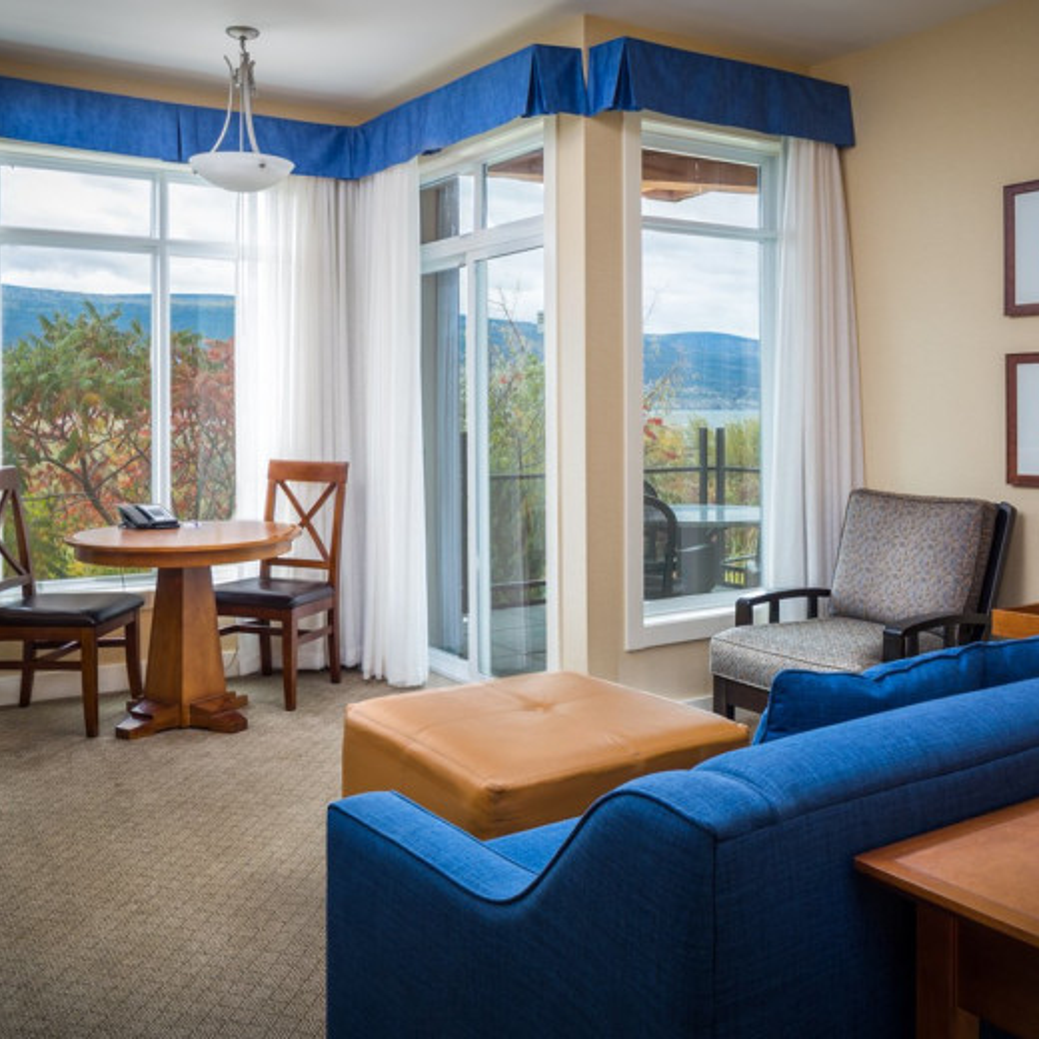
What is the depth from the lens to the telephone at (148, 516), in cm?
466.0
